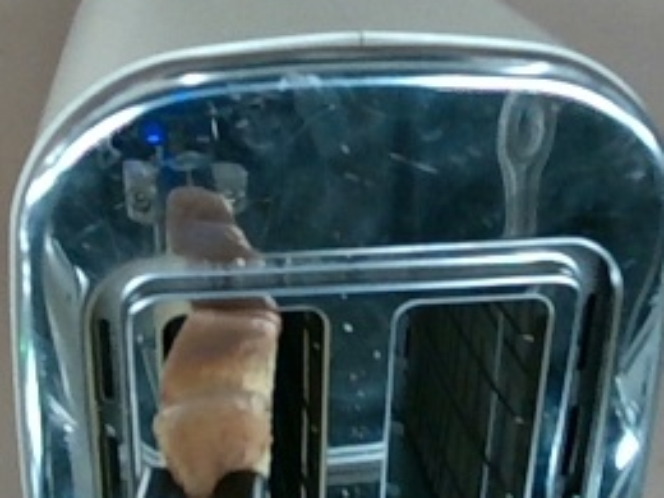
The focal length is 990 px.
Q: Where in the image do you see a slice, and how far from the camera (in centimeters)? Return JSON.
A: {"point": [213, 369], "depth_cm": 15.9}
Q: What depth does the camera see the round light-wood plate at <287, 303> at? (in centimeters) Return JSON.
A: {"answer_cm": null}
